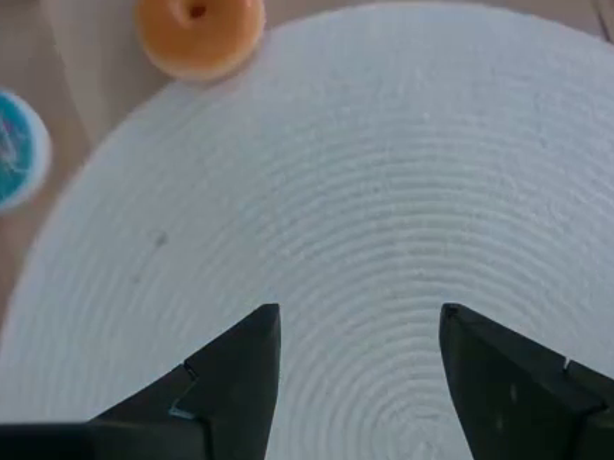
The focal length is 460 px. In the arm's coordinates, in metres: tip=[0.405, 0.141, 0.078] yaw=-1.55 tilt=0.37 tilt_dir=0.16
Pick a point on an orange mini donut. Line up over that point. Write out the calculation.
Orange mini donut: pixel (198, 34)
Going straight down, the gripper lands at: (362, 296)
Offset right in the image ≈ -0.062 m
Offset up in the image ≈ 0.101 m
Image right, in the arm's axes = (cos(yaw), sin(yaw)) = (cos(-1.55), sin(-1.55)) = (0.021, -1.000)
Image up, in the arm's axes = (-sin(yaw), cos(yaw)) = (1.000, 0.021)
Move = offset right * image right + offset up * image up = -0.062 * (0.021, -1.000) + 0.101 * (1.000, 0.021) = (0.100, 0.064) m
Goal = tip + move = (0.405, 0.141) + (0.100, 0.064) = (0.505, 0.205) m
Length of the move = sqrt(0.100^2 + 0.064^2) = 0.119 m
Lined up before moving (within 0.02 m)? 0.119 >= 0.02, so no
